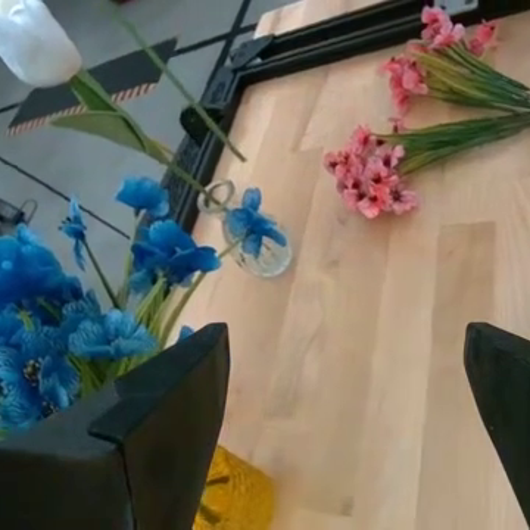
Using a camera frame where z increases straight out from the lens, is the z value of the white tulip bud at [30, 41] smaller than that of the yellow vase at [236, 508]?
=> yes
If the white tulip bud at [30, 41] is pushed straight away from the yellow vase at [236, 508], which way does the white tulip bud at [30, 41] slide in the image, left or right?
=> left
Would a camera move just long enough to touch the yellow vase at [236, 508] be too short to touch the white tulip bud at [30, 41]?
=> no
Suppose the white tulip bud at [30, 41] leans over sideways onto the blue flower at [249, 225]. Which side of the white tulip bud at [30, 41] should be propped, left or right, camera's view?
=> right
